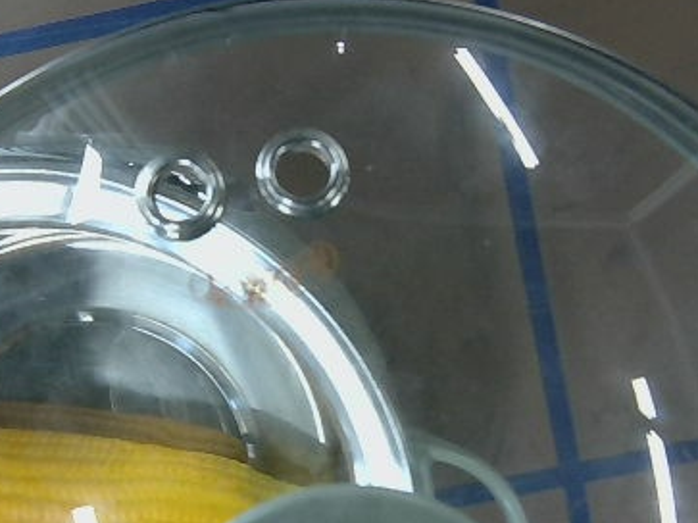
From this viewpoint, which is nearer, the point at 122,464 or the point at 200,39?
the point at 200,39

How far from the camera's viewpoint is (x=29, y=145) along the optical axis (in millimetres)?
180

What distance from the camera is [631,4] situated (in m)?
0.398

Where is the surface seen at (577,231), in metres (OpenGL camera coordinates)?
(0.087, 0.011, -0.346)

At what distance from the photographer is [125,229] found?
0.204 metres

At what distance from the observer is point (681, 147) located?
18.2cm

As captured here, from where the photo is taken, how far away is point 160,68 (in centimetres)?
18.2

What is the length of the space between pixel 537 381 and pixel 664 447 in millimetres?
58

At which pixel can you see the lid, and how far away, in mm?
[587,239], 347 mm

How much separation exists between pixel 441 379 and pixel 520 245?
0.065m

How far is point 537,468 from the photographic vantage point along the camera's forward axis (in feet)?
1.318

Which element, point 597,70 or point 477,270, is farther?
point 477,270

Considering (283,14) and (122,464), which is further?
(122,464)

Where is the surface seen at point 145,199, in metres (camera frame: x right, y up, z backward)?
(-0.046, 0.014, -0.198)

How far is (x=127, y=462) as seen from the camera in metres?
0.260

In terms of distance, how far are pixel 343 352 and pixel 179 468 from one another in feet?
0.251

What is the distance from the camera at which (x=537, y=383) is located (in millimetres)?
397

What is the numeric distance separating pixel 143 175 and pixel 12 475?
0.315ft

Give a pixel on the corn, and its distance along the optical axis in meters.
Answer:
[49, 489], 0.237 meters
